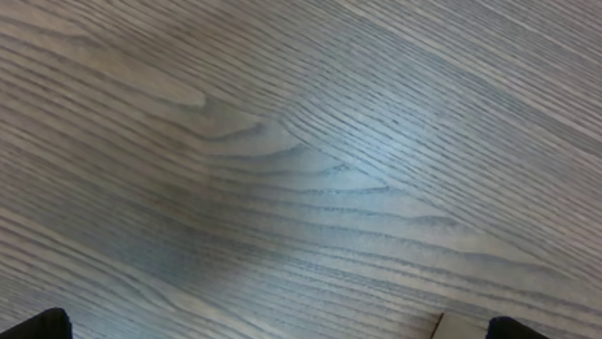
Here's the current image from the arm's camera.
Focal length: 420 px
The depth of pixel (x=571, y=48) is 0.29 m.
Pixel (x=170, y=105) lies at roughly 0.27 m from the camera.
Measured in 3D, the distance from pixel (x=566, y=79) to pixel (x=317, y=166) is 0.18 m.
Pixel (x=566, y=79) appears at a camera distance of 0.29 m.
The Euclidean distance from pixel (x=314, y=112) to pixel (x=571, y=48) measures 0.18 m.
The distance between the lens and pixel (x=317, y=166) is 0.28 m.
